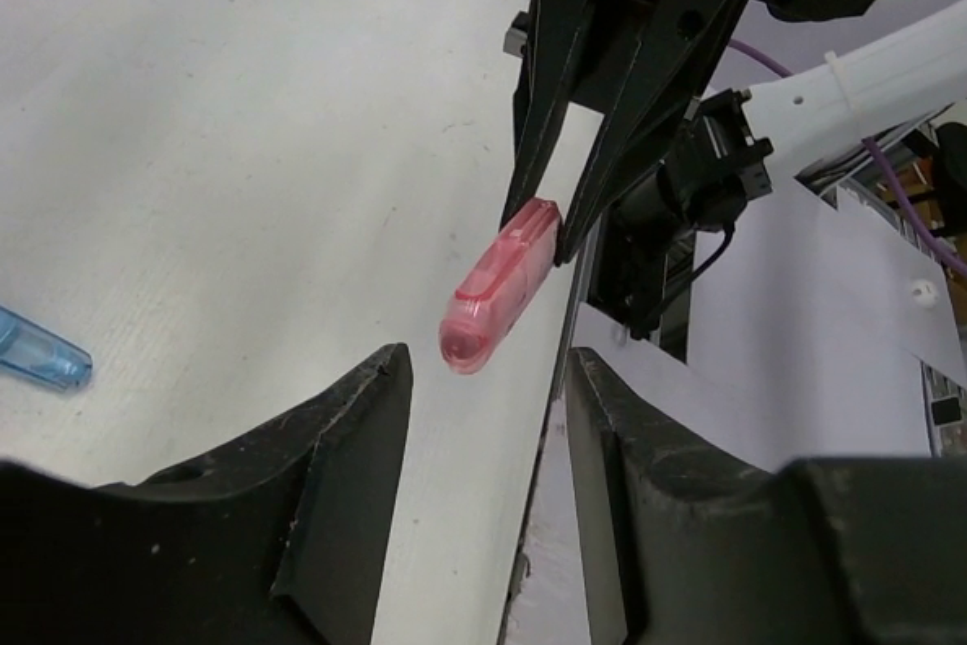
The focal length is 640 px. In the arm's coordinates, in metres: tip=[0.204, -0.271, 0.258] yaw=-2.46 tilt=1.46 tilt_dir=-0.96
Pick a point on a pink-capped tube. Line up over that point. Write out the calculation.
Pink-capped tube: at (485, 305)
Where the gripper would land: (485, 359)
Offset right in the image ≈ -0.003 m
Offset up in the image ≈ 0.010 m
Image right, in the arm's axes = (cos(yaw), sin(yaw)) = (cos(-2.46), sin(-2.46)) = (-0.777, -0.630)
Image up, in the arm's axes = (-sin(yaw), cos(yaw)) = (0.630, -0.777)
Move = offset right × image right + offset up × image up = -0.003 × (-0.777, -0.630) + 0.010 × (0.630, -0.777) = (0.009, -0.006) m
New position = tip + move = (0.204, -0.271) + (0.009, -0.006) = (0.213, -0.277) m
Distance to move = √(0.009² + (-0.006)²) = 0.011 m
Already lined up (within 0.02 m)? 0.011 < 0.02, so yes
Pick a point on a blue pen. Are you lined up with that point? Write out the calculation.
Blue pen: at (35, 354)
Where the gripper would land: (485, 359)
Offset right in the image ≈ -0.122 m
Offset up in the image ≈ 0.065 m
Image right, in the arm's axes = (cos(yaw), sin(yaw)) = (cos(-2.46), sin(-2.46)) = (-0.777, -0.630)
Image up, in the arm's axes = (-sin(yaw), cos(yaw)) = (0.630, -0.777)
Move = offset right × image right + offset up × image up = -0.122 × (-0.777, -0.630) + 0.065 × (0.630, -0.777) = (0.136, 0.026) m
New position = tip + move = (0.204, -0.271) + (0.136, 0.026) = (0.340, -0.245) m
Distance to move = √(0.136² + 0.026²) = 0.138 m
Lined up (within 0.02 m)? 0.138 ≥ 0.02, so no
